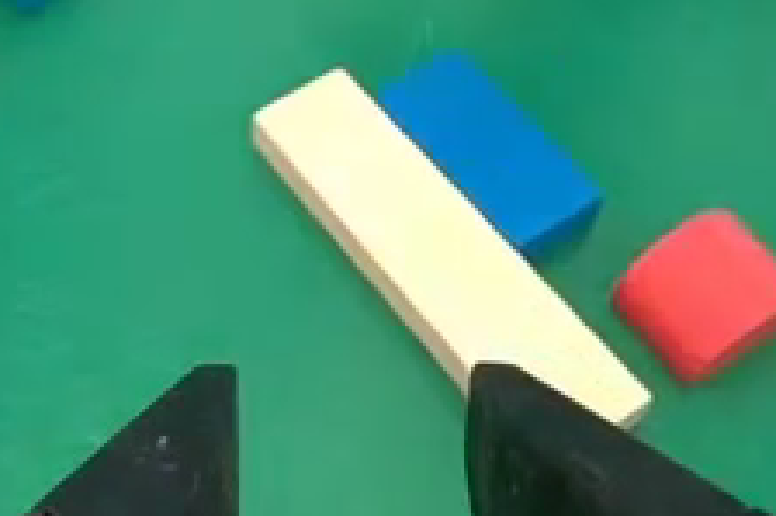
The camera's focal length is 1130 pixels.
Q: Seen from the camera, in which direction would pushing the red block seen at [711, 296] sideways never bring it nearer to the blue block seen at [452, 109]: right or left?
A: right
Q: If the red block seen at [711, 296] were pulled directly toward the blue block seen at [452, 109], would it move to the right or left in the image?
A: left
